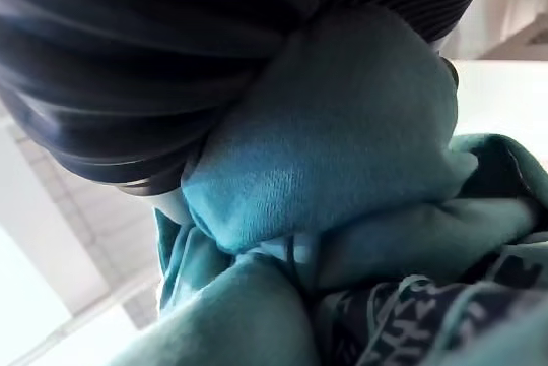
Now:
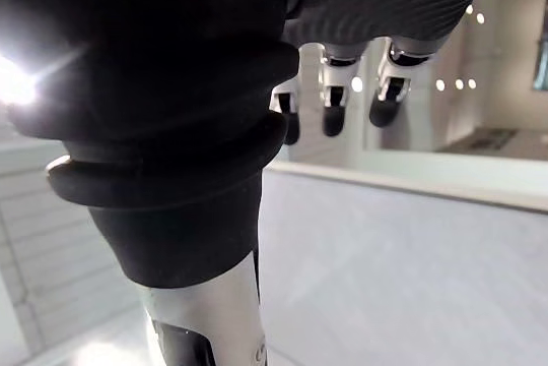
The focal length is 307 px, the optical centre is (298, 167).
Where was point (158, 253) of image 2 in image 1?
on the gripper
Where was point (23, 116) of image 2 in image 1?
moved
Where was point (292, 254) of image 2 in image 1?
hidden
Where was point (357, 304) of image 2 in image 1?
hidden
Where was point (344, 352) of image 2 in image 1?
hidden
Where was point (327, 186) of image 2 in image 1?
hidden
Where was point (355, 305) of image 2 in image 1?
hidden
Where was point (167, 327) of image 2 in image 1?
moved
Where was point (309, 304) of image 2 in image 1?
hidden
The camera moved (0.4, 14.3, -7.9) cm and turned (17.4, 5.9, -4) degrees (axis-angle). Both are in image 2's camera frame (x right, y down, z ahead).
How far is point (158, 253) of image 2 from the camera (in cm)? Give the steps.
In image 1: it moves with the camera, so can't triangulate
Depth ~ 6.6 cm
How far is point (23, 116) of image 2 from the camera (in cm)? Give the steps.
In image 1: it moved, so can't triangulate
Depth ~ 4.7 cm
